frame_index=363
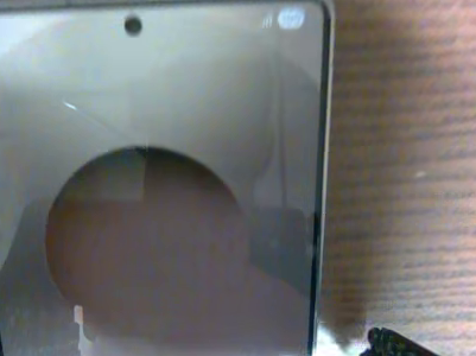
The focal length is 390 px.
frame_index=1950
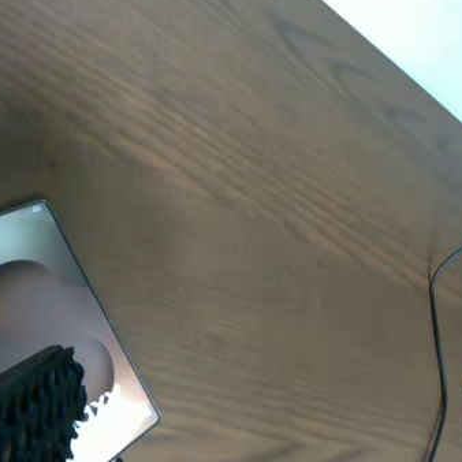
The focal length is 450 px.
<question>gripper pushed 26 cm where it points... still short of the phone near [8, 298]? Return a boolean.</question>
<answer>false</answer>
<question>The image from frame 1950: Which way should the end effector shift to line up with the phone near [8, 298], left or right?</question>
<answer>left</answer>
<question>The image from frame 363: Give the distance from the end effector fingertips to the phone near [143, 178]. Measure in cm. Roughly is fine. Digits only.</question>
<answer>4</answer>
